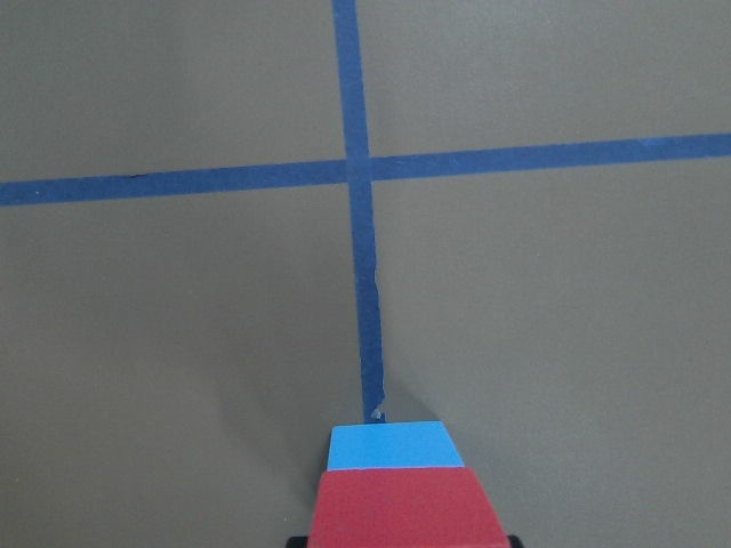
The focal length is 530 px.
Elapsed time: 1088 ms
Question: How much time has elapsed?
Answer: 1088 ms

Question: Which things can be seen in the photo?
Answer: A red block, a blue block, strips of blue tape, a grey surface and small dark parts at the bottom edge.

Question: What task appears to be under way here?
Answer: It looks like a robot or hand-held gripper is handling or stacking coloured blocks.

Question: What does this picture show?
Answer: A close-up view looks down on a red block and a blue block at the bottom edge, over a grey surface marked with crossing lines of blue tape.

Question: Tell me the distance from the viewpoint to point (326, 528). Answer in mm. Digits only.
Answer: 140

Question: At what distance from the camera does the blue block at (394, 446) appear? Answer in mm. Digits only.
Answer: 199

